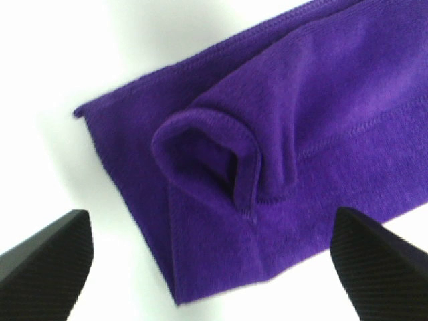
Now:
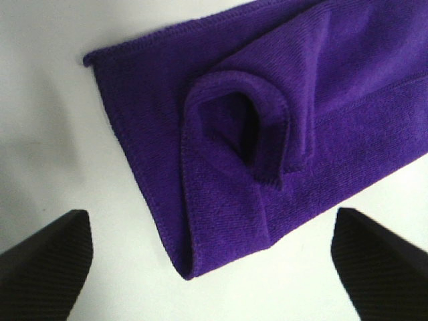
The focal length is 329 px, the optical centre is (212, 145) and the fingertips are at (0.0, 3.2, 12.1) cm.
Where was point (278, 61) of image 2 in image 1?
[241, 94]
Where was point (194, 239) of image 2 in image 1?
[177, 269]
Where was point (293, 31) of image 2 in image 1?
[262, 61]
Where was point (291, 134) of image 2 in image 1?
[263, 164]
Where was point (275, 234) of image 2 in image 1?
[274, 267]
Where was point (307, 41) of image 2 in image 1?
[277, 69]
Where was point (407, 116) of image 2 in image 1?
out of view
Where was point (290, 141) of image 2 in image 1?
[264, 171]
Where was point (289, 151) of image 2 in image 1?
[267, 181]
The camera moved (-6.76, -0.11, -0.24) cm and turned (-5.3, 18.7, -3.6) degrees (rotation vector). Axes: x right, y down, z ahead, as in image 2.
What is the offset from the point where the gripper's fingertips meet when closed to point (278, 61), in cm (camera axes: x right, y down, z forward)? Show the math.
Match in image 1: (241, 94)
Lens distortion: small
Without the rotation = (241, 94) rotated by (5.3, -18.7, 3.6) degrees = (136, 59)
Shift in x = 136 − 278 = -142 px
Pixels from centre = 136 − 212 = -76 px
Depth = (focal length × move right − pixels from centre × move ahead) ÷ shift = (329 × (-6.76) − (-76) × (-0.24)) ÷ (-142) = (-2224.04 − 18.24) ÷ (-142) = -2242.28 ÷ (-142) = 15.8 cm
Right of the camera = (x − centre x) × depth ÷ focal length = (278 − 212) × 15.8 ÷ 329 = 3.2 cm
Down from the camera = (y − centre y) × depth ÷ focal length = (61 − 145) × 15.8 ÷ 329 = -4.0 cm
From the fingertips = (right, down, depth) − fingertips = (3.2, -4.0, 15.8) − (0.0, 3.2, 12.1) = (3.2, -7.2, 3.7) cm
Between the fingers? no
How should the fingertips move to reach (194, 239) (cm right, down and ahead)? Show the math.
Match in image 1: (177, 269)
Lens distortion: small
Without the rotation = (177, 269) rotated by (5.3, -18.7, 3.6) degrees = (56, 239)
Shift in x = 56 − 194 = -138 px
Pixels from centre = 56 − 212 = -156 px
Depth = (focal length × move right − pixels from centre × move ahead) ÷ shift = (329 × (-6.76) − (-156) × (-0.24)) ÷ (-138) = (-2224.04 − 37.44) ÷ (-138) = -2261.48 ÷ (-138) = 16.4 cm
Right of the camera = (x − centre x) × depth ÷ focal length = (194 − 212) × 16.4 ÷ 329 = -0.9 cm
Down from the camera = (y − centre y) × depth ÷ focal length = (239 − 145) × 16.4 ÷ 329 = 4.7 cm
From the fingertips = (right, down, depth) − fingertips = (-0.9, 4.7, 16.4) − (0.0, 3.2, 12.1) = (-0.9, 1.5, 4.3) cm
Between the fingers? no
